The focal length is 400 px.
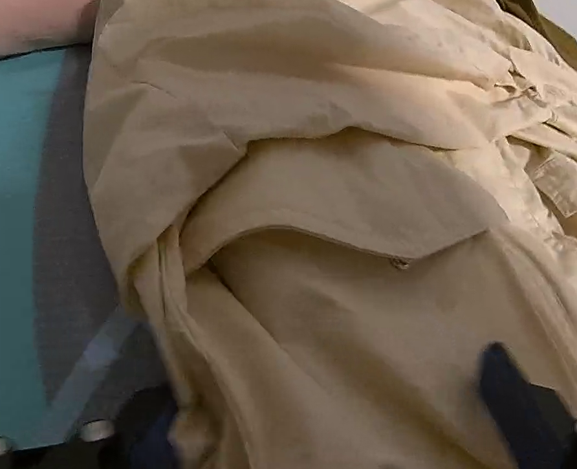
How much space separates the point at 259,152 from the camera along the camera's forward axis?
0.440 feet

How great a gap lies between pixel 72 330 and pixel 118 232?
3.9 centimetres

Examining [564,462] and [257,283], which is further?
[257,283]

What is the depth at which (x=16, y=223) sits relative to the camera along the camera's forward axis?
0.130 meters

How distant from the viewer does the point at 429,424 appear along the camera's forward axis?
0.094m

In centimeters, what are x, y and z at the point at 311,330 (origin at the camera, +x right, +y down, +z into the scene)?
(0.6, 2.7, 10.9)

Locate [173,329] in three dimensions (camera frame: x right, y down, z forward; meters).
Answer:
(-0.030, 0.024, 0.098)

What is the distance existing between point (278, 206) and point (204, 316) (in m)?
0.040

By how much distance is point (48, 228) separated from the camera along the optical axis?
0.133 meters

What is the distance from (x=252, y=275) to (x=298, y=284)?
0.014m

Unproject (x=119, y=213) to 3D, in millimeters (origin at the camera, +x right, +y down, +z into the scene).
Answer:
(-52, -7, 114)

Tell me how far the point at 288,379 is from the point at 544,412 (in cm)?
6.3

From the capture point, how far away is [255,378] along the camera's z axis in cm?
9.8

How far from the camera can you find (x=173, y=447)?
0.281ft

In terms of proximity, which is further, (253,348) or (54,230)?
(54,230)

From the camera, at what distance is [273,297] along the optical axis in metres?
0.115

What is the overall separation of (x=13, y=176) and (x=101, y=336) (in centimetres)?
8.4

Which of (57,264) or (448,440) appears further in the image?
(57,264)

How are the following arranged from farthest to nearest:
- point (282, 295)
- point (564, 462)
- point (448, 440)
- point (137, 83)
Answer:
1. point (137, 83)
2. point (282, 295)
3. point (448, 440)
4. point (564, 462)

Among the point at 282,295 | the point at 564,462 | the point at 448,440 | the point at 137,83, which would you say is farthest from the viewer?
the point at 137,83

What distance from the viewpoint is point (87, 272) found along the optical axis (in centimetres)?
13.0

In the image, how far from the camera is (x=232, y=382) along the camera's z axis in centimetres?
9.7

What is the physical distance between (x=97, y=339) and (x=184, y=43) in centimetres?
11.4
